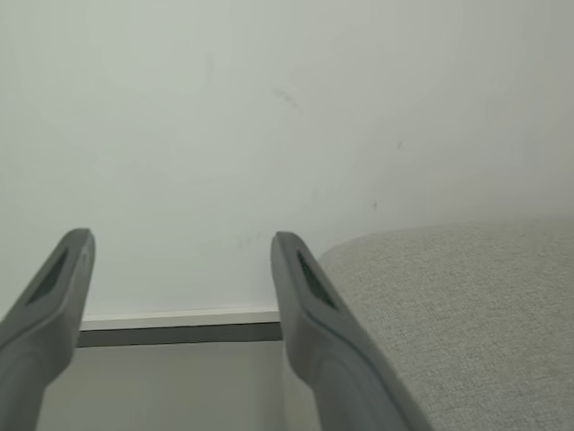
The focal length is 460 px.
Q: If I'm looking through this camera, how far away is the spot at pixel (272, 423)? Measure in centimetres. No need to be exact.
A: 69 cm.
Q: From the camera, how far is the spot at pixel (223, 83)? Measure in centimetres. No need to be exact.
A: 63 cm.
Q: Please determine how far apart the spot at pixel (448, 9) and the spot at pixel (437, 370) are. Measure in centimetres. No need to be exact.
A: 49 cm.
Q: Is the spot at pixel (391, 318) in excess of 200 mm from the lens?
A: Yes.
